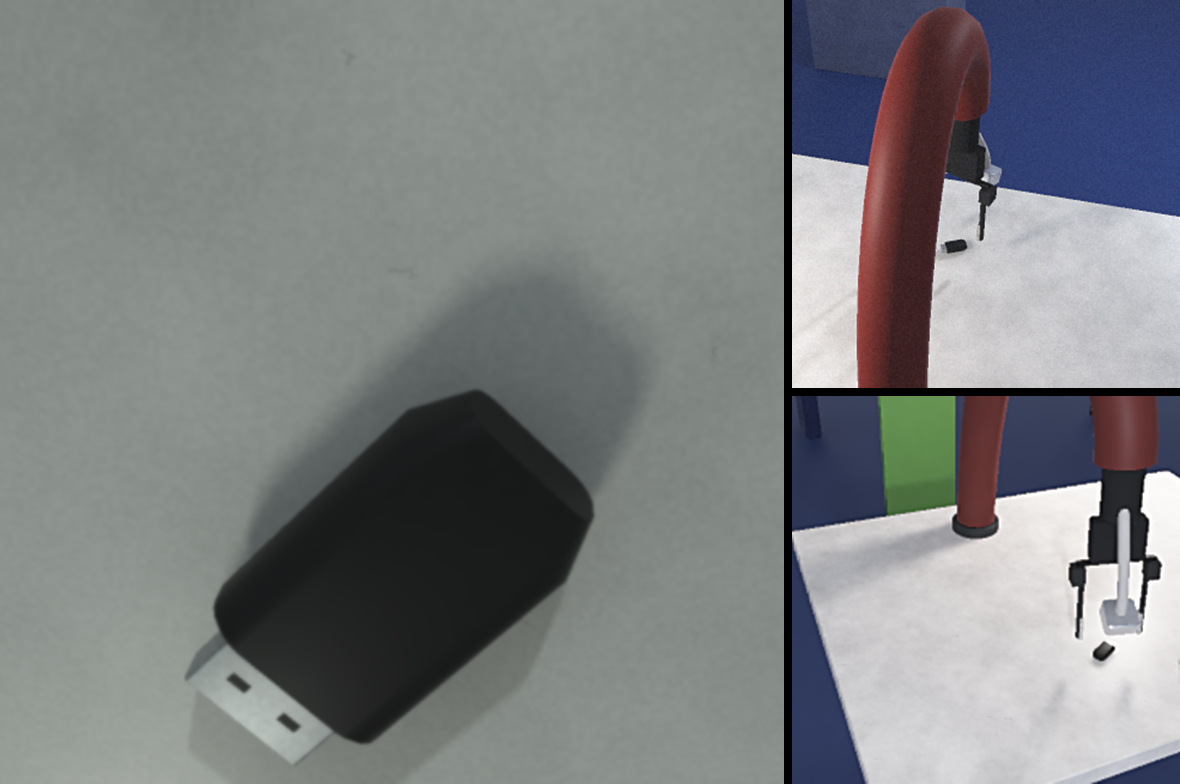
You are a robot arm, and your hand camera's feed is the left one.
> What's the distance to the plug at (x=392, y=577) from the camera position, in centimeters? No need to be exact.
11 centimeters
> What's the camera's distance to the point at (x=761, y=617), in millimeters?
116 millimeters
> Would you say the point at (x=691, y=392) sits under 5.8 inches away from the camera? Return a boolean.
true
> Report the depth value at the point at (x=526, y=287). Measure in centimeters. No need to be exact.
11 centimeters
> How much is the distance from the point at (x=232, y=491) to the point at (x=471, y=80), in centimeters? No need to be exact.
5 centimeters
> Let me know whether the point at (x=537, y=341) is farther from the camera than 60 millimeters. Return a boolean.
true
